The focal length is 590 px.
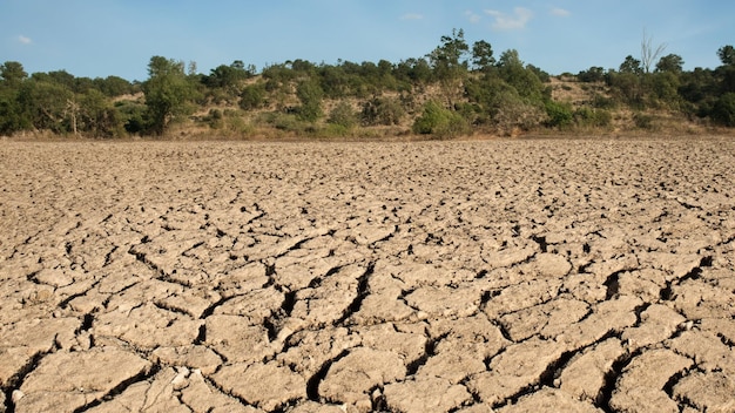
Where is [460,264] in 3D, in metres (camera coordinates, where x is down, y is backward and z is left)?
(0.37, -3.73, -0.59)

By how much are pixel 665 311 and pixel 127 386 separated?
2524 millimetres

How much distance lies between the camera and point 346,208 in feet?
18.3

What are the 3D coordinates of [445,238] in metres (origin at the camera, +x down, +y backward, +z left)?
(0.24, -4.35, -0.57)

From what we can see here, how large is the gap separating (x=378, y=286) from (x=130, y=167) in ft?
23.7

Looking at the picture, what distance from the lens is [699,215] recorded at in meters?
4.95

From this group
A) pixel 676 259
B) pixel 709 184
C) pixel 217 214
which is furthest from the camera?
pixel 709 184

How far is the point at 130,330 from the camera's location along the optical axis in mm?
2863

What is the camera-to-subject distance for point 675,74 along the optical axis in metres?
31.7

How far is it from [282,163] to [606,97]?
25.0 meters

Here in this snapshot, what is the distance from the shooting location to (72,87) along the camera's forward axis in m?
34.4

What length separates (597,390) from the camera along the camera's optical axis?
2.30 metres

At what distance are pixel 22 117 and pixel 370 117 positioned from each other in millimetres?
12314

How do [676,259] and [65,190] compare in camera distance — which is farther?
[65,190]

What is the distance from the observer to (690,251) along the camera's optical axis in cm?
390

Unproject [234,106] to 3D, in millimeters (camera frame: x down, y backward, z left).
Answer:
(-4957, -29203, 6580)

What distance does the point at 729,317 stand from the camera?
289cm

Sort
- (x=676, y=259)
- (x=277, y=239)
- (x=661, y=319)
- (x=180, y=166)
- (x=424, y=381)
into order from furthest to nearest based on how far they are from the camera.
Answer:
(x=180, y=166)
(x=277, y=239)
(x=676, y=259)
(x=661, y=319)
(x=424, y=381)

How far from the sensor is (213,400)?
2256 mm

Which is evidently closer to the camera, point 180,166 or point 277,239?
point 277,239

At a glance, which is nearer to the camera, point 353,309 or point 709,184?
point 353,309

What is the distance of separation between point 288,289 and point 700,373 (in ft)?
6.77

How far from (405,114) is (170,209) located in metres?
20.1
